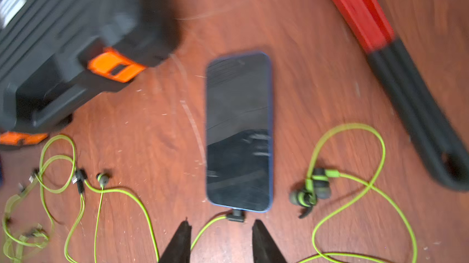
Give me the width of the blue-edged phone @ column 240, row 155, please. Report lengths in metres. 0.071 metres
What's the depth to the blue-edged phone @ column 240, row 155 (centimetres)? 19.2 centimetres
